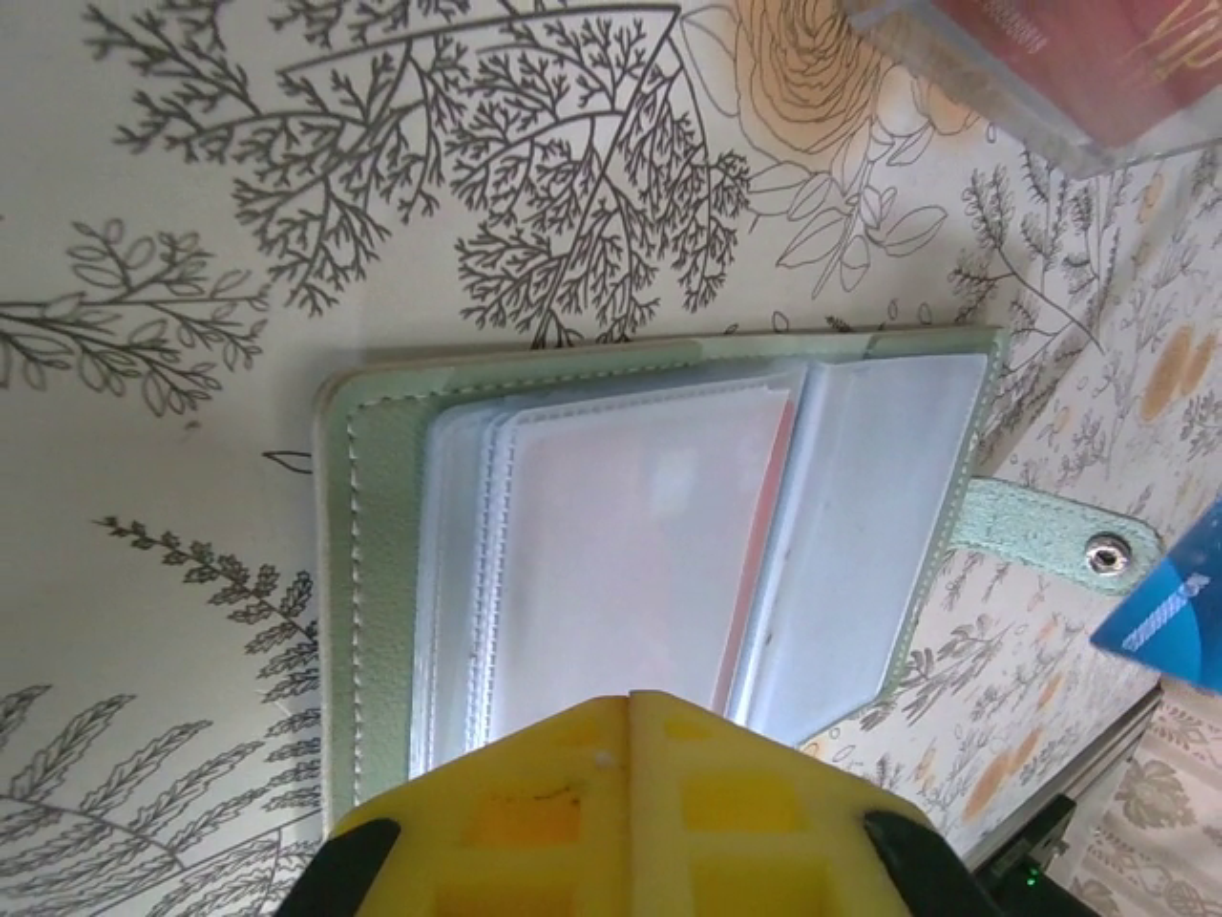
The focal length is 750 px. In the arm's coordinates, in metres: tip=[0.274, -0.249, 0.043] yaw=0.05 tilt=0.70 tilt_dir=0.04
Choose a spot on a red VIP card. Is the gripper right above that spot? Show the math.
Red VIP card: pixel (1121, 65)
Where the gripper would land: (539, 651)
Offset right in the picture ≈ 0.123 m
Offset up in the picture ≈ 0.076 m
Picture right, in the arm's axes = (cos(yaw), sin(yaw)) = (cos(0.05), sin(0.05)) = (0.999, 0.050)
Picture up, in the arm's axes = (-sin(yaw), cos(yaw)) = (-0.050, 0.999)
Move = offset right × picture right + offset up × picture up = 0.123 × (0.999, 0.050) + 0.076 × (-0.050, 0.999) = (0.119, 0.082) m
New position = tip + move = (0.274, -0.249) + (0.119, 0.082) = (0.393, -0.167) m
Distance to move = √(0.119² + 0.082²) = 0.145 m
Lined up (within 0.02 m)? 0.145 ≥ 0.02, so no
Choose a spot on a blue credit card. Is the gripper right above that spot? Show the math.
Blue credit card: pixel (1169, 625)
Where the gripper would land: (539, 651)
Offset right in the picture ≈ 0.103 m
Offset up in the picture ≈ -0.018 m, after correcting for the viewing angle (in raw pixels, the point is above the landing spot)
Picture right, in the arm's axes = (cos(yaw), sin(yaw)) = (cos(0.05), sin(0.05)) = (0.999, 0.050)
Picture up, in the arm's axes = (-sin(yaw), cos(yaw)) = (-0.050, 0.999)
Move = offset right × picture right + offset up × picture up = 0.103 × (0.999, 0.050) + (-0.018) × (-0.050, 0.999) = (0.104, -0.013) m
New position = tip + move = (0.274, -0.249) + (0.104, -0.013) = (0.378, -0.262) m
Distance to move = √(0.104² + (-0.013)²) = 0.105 m
Lined up (within 0.02 m)? 0.105 ≥ 0.02, so no
